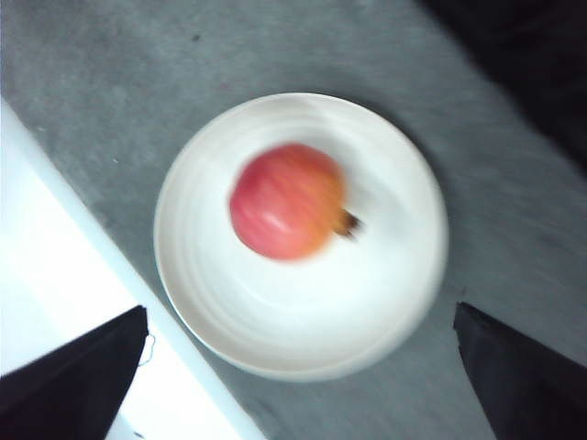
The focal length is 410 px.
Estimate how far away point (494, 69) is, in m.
0.27
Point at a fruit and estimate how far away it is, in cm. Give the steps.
Location: (288, 197)
Edges: (232, 221), (344, 184)
Apparent size = sqrt((344 - 232)**2 + (221 - 184)**2) = 118 px
True size ~ 7.3 cm
Distance from the camera = focal length * true size / apparent size = 410 * 7.3 / 118 = 25.4 cm
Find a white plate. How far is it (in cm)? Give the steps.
Location: (316, 318)
Edges: (154, 236), (447, 236)
Apparent size = 447 - 154 = 293 px
True size ~ 21.1 cm
Distance from the camera = focal length * true size / apparent size = 410 * 21.1 / 293 = 29.5 cm
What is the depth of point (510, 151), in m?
0.28
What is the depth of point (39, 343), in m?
0.34
